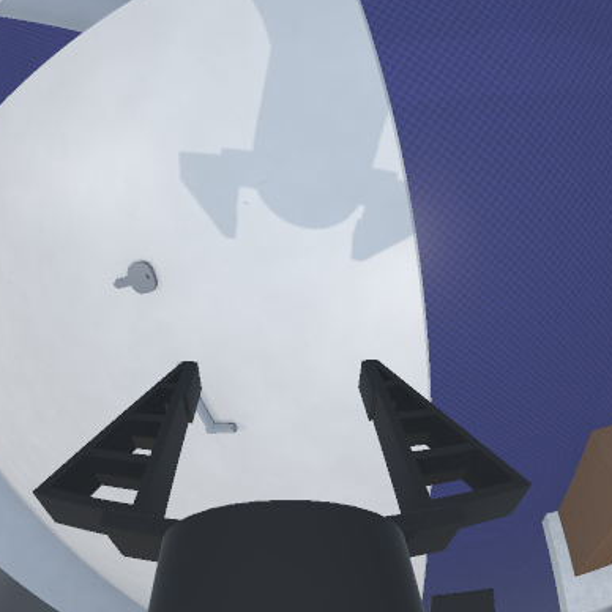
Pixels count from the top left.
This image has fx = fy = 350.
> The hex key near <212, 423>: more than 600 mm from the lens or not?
No.
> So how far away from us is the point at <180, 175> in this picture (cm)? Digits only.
21.0
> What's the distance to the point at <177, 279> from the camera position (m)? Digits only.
0.244
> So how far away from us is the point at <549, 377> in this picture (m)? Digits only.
0.892
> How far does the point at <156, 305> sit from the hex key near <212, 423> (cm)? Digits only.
11.7
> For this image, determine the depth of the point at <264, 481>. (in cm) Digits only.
32.8
